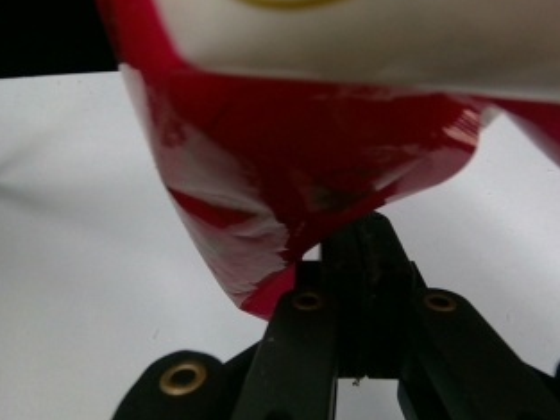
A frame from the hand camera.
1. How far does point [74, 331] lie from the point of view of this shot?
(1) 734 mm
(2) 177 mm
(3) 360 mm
2
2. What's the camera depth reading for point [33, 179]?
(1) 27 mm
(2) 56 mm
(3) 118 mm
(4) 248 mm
4
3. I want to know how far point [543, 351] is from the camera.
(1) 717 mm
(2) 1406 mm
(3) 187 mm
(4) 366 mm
3
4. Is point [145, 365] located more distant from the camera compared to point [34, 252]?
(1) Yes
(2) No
2
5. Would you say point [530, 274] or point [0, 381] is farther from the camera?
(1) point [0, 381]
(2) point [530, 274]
2
